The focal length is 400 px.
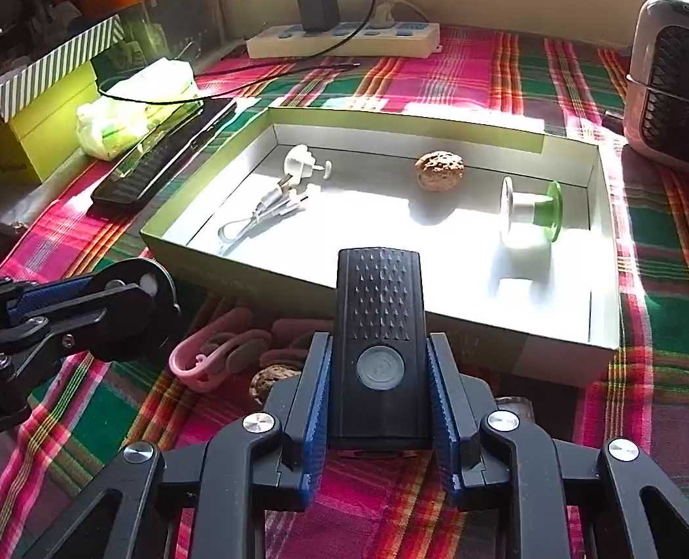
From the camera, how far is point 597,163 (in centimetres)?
20.2

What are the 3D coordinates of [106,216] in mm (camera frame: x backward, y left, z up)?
(-296, 203, 49)

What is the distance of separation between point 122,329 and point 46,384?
0.131 meters

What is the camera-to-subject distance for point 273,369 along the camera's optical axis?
158 mm

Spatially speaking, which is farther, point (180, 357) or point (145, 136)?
point (145, 136)

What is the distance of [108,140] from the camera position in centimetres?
33.8

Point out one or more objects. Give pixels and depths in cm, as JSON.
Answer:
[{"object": "walnut", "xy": [438, 170], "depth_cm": 22.6}, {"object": "open box", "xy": [607, 329], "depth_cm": 13.9}, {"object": "black rectangular light", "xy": [379, 342], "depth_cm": 11.2}]

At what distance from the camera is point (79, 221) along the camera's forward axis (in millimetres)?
301

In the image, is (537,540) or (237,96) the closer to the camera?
(537,540)

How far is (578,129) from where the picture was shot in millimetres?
273

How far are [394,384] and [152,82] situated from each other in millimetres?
419

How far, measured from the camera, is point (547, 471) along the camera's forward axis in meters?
0.062

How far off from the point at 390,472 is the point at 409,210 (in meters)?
0.150

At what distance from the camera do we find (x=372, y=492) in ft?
0.472

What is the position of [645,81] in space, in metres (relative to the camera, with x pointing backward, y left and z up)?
(-0.198, -0.210, 0.136)

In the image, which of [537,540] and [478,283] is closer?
[537,540]

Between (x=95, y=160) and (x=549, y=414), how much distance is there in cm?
46.9

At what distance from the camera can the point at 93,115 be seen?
334 millimetres
